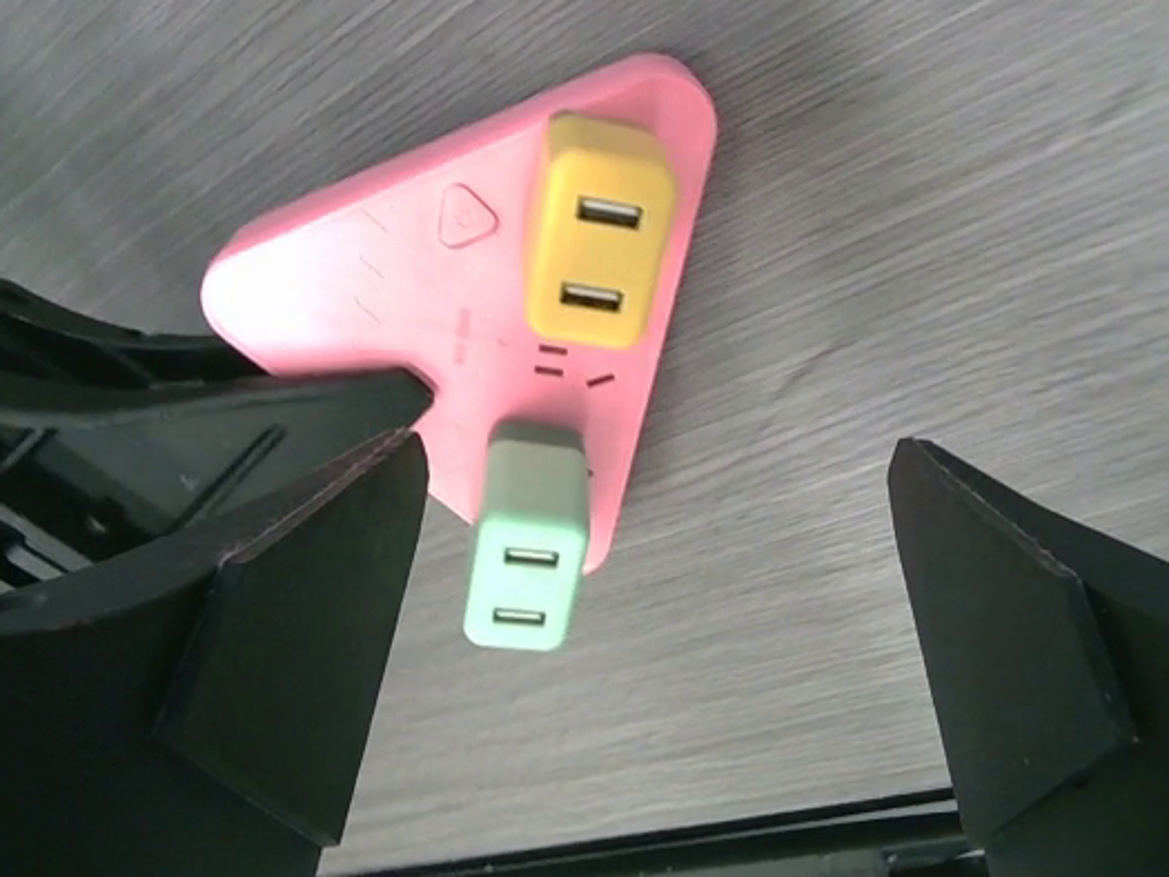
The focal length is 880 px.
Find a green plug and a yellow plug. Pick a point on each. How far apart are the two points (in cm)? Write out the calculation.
Green plug: at (535, 521), depth ~ 20.0 cm
Yellow plug: at (604, 199), depth ~ 18.1 cm
Difference in the image plane ~ 7.3 cm
Depth difference = 20.0 - 18.1 = 1.9 cm
Straight-line distance = sqrt(difference in the image plane**2 + depth difference**2) = sqrt(7.3**2 + 1.9**2) = 7.5 cm
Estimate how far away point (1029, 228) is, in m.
0.221
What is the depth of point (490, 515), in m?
0.199
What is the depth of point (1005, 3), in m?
0.206
